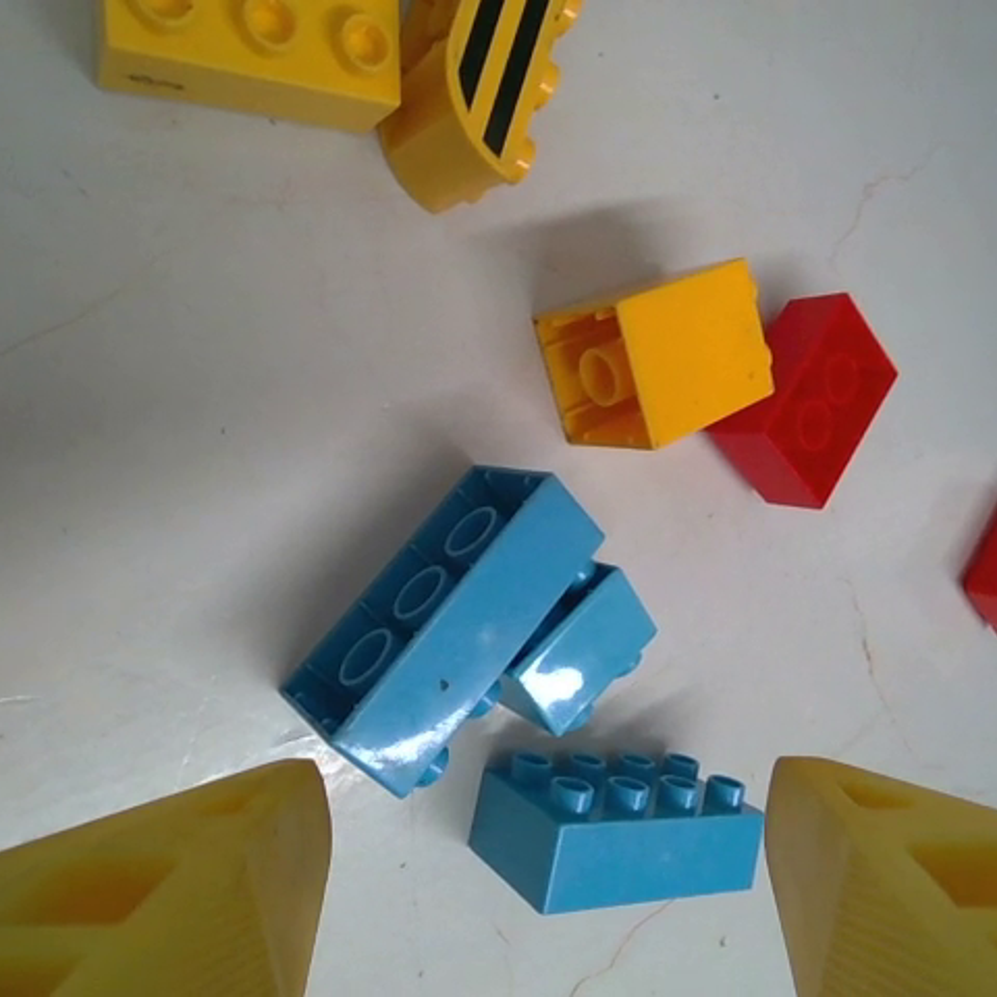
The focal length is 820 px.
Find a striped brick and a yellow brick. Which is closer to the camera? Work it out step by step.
Striped brick: pixel (480, 84), depth ≈ 14.2 cm
Yellow brick: pixel (657, 354), depth ≈ 16.8 cm
Compare the depths: 14.2 < 16.8
Closer to the camera: striped brick
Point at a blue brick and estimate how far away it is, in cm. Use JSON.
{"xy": [620, 827], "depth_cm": 17.4}
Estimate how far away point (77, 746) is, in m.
0.144
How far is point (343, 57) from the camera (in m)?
0.138
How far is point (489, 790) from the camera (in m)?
0.187
